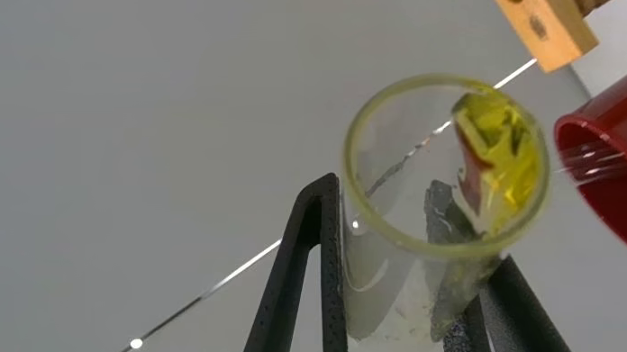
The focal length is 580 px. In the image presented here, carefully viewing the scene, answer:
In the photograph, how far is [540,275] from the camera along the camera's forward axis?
0.442 meters

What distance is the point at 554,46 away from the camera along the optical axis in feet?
0.740

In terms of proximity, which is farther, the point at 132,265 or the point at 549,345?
the point at 132,265

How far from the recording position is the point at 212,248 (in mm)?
458

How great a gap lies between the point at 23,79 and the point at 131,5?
0.101 m

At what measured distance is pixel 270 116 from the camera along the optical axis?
0.449m

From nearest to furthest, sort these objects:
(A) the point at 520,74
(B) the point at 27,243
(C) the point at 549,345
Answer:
(C) the point at 549,345 → (A) the point at 520,74 → (B) the point at 27,243

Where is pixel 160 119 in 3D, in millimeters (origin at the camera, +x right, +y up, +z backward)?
(-117, 43, -455)

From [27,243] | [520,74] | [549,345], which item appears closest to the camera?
[549,345]

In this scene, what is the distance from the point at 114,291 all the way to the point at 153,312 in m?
0.035

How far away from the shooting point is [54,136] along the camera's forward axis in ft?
1.510

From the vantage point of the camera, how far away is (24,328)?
47.1 centimetres

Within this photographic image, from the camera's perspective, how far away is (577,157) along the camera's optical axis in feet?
0.928

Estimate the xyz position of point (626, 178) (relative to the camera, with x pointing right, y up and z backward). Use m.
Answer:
(0.157, -0.001, -0.285)

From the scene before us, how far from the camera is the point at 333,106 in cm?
44.6

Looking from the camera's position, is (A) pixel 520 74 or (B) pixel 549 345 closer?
(B) pixel 549 345

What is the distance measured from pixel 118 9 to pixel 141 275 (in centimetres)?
20.5

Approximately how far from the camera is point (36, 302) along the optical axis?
46.9cm

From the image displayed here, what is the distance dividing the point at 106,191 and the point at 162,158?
2.03 inches

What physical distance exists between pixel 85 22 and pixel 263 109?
5.87 inches

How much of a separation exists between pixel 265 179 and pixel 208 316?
119 mm

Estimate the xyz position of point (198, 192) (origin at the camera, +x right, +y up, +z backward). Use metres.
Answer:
(-0.089, -0.013, -0.456)
